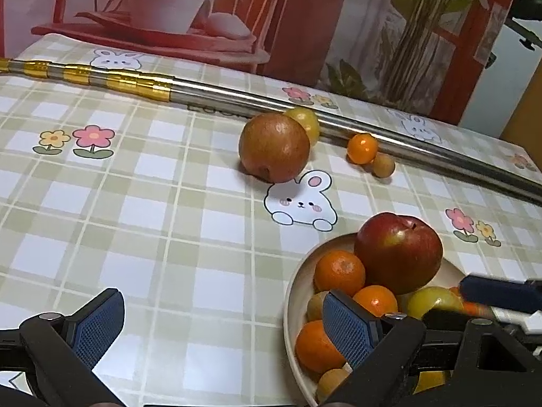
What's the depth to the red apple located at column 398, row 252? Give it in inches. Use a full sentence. In this image, the depth of the red apple located at column 398, row 252 is roughly 10.1 in.
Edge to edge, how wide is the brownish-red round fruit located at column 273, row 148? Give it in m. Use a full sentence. Width-wise, the brownish-red round fruit located at column 273, row 148 comes in at 0.070 m.
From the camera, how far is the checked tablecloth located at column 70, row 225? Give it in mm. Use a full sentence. Seen from the camera, the checked tablecloth located at column 70, row 225 lies at a depth of 287 mm.
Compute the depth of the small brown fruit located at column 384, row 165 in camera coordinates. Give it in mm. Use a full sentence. From where the picture was taken, the small brown fruit located at column 384, row 165 is about 411 mm away.
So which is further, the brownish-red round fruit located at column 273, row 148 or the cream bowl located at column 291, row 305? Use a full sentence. For the brownish-red round fruit located at column 273, row 148 versus the cream bowl located at column 291, row 305, the deeper object is the brownish-red round fruit.
